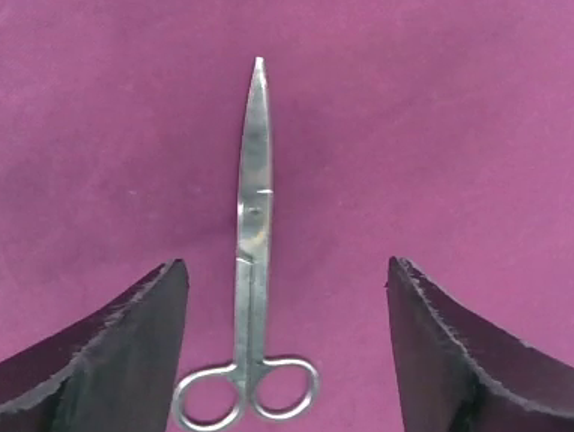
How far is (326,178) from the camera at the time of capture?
194mm

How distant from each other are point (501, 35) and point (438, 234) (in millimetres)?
74

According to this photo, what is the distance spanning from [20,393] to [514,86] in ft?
0.589

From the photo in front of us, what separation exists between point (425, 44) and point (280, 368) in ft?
0.412

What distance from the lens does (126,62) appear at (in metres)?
0.164

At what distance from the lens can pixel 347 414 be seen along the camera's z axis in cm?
23.8

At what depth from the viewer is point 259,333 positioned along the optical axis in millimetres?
212

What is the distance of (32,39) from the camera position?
15.6 cm

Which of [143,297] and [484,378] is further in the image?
[143,297]

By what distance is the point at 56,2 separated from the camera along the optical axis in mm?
154

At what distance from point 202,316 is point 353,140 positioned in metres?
0.078

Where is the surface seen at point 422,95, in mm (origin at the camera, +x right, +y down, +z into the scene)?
(45, -40, 191)

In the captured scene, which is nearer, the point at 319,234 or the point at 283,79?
the point at 283,79

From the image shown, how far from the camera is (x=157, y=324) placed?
12.0cm

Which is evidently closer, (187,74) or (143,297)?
(143,297)

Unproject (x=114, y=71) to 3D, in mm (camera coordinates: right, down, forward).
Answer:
(-48, -41, 164)

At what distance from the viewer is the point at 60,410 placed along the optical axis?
75mm

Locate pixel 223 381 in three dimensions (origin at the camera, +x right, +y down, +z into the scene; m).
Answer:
(-0.023, 0.059, 0.216)

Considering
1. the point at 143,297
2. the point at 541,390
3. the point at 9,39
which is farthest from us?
the point at 9,39

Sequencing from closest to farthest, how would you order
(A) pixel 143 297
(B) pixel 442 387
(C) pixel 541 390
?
(C) pixel 541 390 → (B) pixel 442 387 → (A) pixel 143 297

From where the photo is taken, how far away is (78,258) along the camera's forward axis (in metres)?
0.184

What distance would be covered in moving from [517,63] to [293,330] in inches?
4.83

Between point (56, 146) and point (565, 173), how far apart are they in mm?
180
